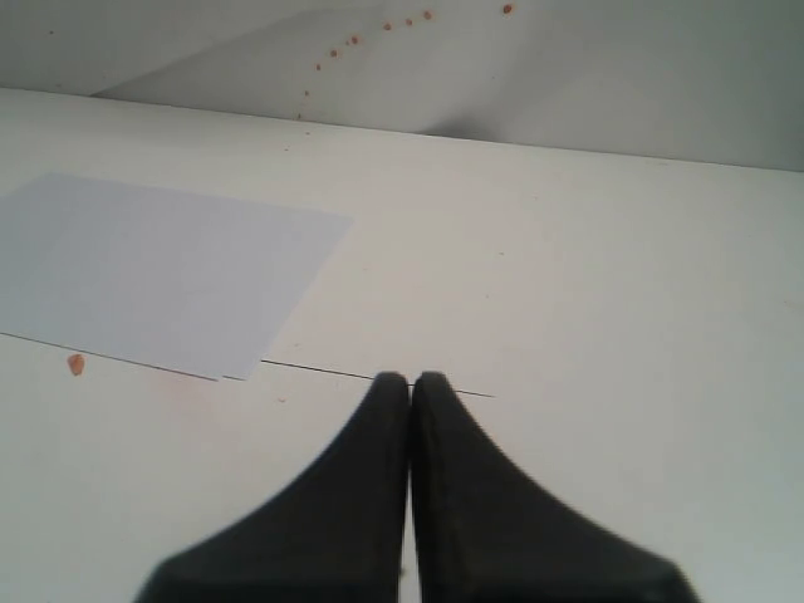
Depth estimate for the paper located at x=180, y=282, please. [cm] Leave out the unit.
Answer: 45.6
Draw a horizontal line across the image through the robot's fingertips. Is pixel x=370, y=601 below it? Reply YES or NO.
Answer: YES
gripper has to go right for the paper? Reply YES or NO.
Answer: NO
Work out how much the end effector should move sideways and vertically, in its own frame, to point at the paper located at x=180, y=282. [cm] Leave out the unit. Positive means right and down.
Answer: -15.9, 8.9
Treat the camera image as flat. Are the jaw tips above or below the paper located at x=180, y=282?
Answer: below
